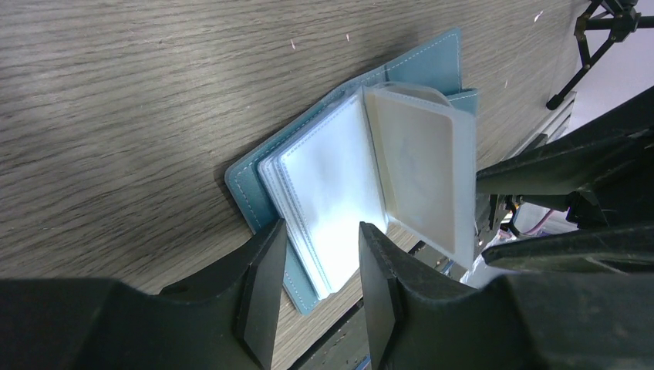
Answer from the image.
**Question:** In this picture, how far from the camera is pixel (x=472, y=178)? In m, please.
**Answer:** about 0.140 metres

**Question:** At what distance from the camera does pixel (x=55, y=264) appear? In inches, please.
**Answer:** about 3.9 inches

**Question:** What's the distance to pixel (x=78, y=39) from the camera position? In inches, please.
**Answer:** about 3.5 inches

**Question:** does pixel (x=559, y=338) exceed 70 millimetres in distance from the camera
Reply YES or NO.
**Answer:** NO

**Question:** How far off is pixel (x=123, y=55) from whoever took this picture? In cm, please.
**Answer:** about 9.7 centimetres

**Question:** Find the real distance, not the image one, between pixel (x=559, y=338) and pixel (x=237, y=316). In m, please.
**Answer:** about 0.057 metres

